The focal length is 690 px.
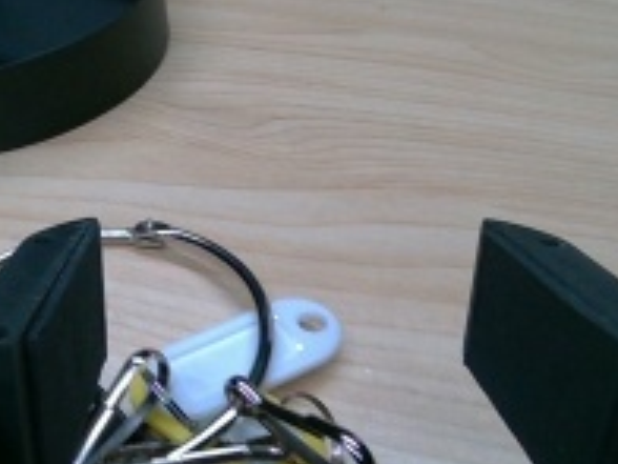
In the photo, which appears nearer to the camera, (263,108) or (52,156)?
(52,156)

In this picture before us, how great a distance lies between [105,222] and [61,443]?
129mm

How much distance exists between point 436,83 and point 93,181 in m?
0.13

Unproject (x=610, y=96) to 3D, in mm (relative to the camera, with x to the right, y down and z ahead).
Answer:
(105, -48, 255)

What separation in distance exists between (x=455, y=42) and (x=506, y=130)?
61 millimetres

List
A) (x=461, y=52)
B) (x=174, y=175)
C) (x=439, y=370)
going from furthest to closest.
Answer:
(x=461, y=52) > (x=174, y=175) > (x=439, y=370)

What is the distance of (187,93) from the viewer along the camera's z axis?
249 mm

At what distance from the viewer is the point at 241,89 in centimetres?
25.1

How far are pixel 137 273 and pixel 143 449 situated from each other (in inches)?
2.41

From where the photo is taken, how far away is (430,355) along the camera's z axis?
6.59 inches

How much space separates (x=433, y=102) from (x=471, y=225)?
0.209 ft

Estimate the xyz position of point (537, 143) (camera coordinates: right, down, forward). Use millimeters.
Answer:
(73, -29, 232)

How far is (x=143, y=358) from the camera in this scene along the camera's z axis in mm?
135

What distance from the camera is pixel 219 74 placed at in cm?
25.9

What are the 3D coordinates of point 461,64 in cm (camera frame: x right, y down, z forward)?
(5.7, -6.3, 26.9)

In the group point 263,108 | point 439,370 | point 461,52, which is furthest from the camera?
point 461,52

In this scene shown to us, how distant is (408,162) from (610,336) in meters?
0.15

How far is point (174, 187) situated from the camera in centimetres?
20.9

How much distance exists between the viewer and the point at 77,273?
0.277 feet

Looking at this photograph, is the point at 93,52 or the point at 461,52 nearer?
the point at 93,52

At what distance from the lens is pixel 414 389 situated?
0.16 meters

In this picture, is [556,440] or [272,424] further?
[272,424]

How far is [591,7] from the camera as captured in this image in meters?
0.31
